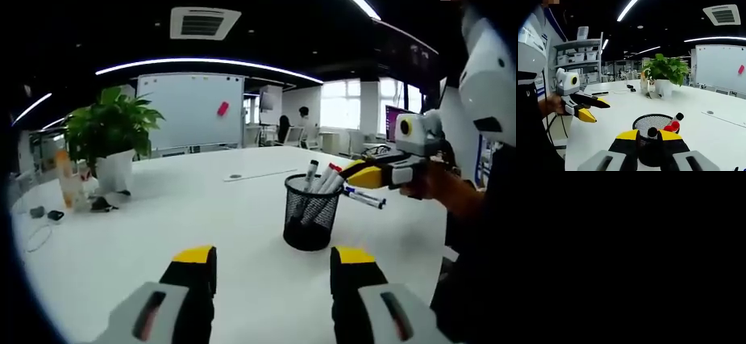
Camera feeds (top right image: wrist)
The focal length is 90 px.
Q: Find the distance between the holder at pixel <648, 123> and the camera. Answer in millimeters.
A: about 184 millimeters
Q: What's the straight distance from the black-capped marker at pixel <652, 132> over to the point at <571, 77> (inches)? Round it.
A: about 10 inches
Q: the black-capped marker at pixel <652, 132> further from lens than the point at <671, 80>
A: no
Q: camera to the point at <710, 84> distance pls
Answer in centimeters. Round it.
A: about 89 centimeters
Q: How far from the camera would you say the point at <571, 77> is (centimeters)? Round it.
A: about 22 centimeters
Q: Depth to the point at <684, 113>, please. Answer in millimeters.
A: about 364 millimeters
